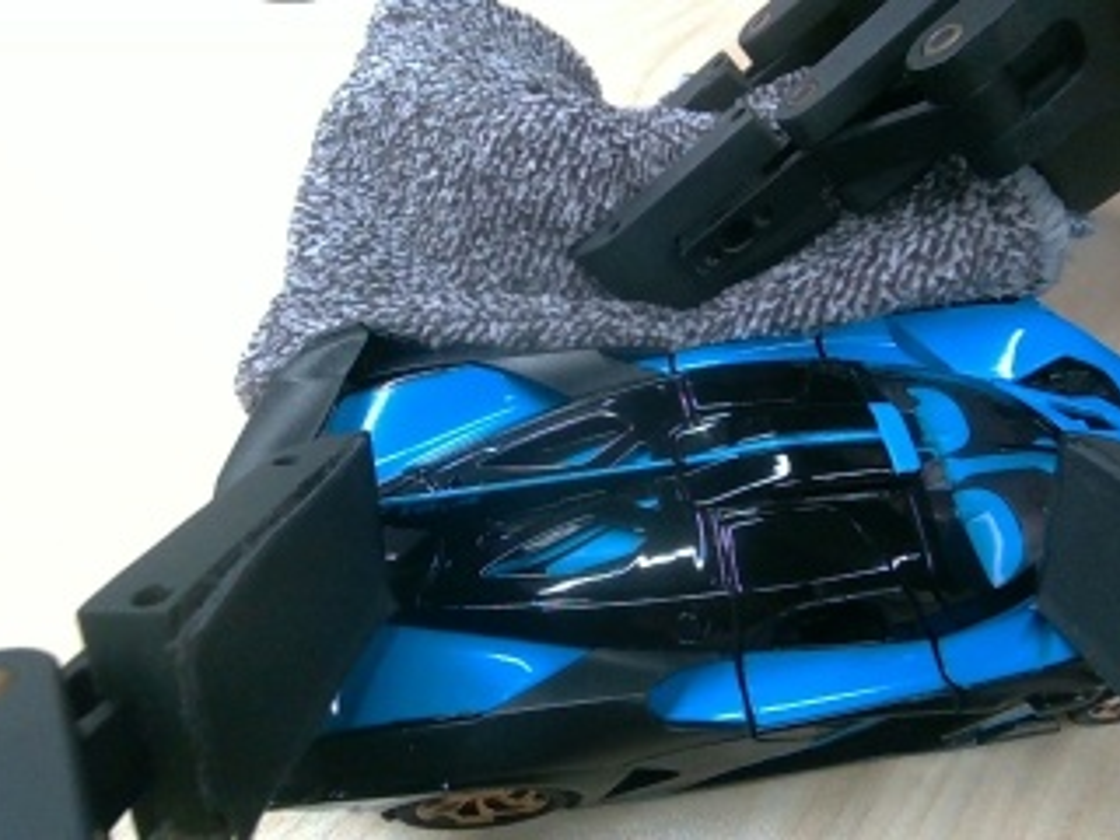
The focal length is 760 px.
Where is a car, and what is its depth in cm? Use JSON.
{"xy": [715, 533], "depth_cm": 9.8}
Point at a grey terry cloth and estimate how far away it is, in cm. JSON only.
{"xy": [474, 166], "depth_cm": 13.0}
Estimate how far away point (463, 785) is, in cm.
8.8
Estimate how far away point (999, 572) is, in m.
0.10
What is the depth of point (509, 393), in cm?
11.5
